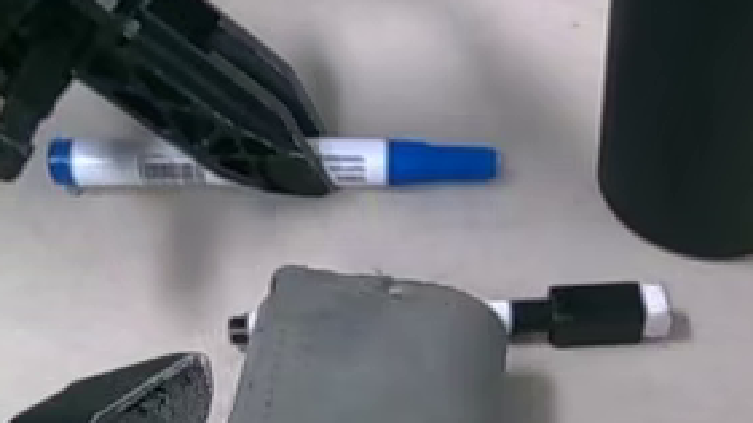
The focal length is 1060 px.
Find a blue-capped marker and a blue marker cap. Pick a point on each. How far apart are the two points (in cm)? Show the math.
Blue-capped marker: pixel (81, 161), depth ≈ 26.9 cm
Blue marker cap: pixel (414, 161), depth ≈ 27.2 cm
Gap in the image plane ≈ 8.5 cm
Depth gap = 27.2 − 26.9 = 0.3 cm
Distance = √(gap in the image plane² + depth gap²) = √(8.5² + 0.3²) = 8.5 cm
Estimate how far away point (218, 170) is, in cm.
26.7
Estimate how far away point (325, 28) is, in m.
0.320
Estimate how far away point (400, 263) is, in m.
0.255
